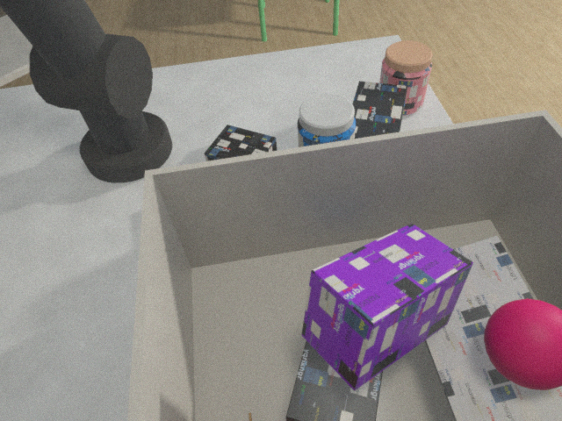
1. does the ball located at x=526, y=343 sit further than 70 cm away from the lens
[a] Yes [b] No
[b]
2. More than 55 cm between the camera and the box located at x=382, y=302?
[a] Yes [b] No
[b]
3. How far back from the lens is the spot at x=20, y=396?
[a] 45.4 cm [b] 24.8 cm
[a]
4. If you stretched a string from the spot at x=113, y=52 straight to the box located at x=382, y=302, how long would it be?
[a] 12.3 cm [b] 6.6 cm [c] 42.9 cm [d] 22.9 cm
[c]
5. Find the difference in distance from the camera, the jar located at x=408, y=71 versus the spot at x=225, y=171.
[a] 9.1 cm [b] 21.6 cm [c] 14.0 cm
[b]
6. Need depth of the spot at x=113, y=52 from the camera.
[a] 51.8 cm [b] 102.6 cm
[a]
